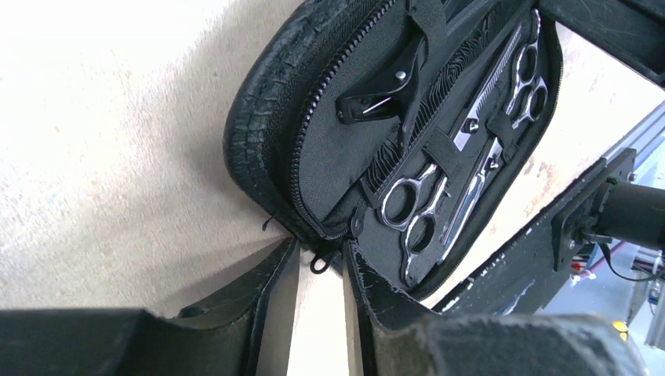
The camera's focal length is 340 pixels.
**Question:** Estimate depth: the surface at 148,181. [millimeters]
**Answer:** 110 millimeters from the camera.

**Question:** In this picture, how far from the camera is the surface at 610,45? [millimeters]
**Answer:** Somewhere near 186 millimeters.

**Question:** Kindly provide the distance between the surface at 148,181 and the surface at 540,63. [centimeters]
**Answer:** Somewhere around 24.4 centimeters.

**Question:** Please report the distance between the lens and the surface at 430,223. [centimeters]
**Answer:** Maybe 19.2 centimeters.

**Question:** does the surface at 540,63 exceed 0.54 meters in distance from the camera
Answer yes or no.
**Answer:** no

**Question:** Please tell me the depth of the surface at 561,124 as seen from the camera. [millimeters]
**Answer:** 292 millimeters or so.

